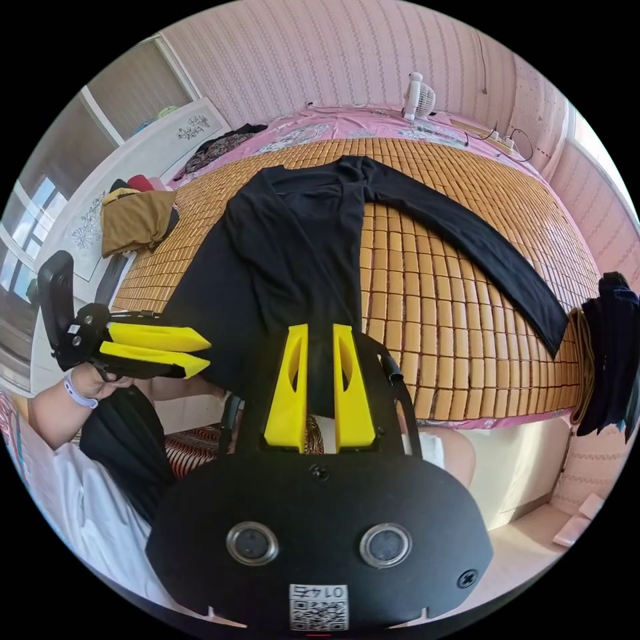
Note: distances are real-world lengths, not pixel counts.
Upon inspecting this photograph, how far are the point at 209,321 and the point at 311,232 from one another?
0.728 feet

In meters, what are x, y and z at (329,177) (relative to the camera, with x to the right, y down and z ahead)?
(0.019, -0.340, 0.349)

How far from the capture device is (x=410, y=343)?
0.691 feet

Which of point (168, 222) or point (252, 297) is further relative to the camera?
point (168, 222)

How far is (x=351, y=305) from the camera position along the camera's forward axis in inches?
9.28

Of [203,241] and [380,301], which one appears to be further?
[203,241]

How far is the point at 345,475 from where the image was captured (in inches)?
1.69

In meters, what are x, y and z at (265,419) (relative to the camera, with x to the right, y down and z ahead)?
(-0.021, 0.035, 0.063)

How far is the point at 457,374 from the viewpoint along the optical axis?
18.6 centimetres

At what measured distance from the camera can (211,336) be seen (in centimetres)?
26.3

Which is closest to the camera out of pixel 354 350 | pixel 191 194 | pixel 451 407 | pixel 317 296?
pixel 354 350

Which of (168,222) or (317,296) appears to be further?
(168,222)

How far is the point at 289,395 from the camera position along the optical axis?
7.3 cm

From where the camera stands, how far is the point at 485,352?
185 mm

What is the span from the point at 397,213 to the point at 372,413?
1.095 ft

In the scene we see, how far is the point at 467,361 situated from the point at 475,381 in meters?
0.03

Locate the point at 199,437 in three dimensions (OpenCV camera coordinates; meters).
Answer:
(-0.269, 0.245, 0.318)

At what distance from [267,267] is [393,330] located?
0.678ft

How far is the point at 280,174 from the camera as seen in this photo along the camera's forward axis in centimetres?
40.1

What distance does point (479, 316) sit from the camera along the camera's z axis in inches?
7.88

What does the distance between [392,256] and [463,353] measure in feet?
0.55

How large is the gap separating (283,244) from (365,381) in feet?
0.90

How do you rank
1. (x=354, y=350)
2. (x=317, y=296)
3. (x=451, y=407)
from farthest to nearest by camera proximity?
(x=317, y=296) → (x=451, y=407) → (x=354, y=350)
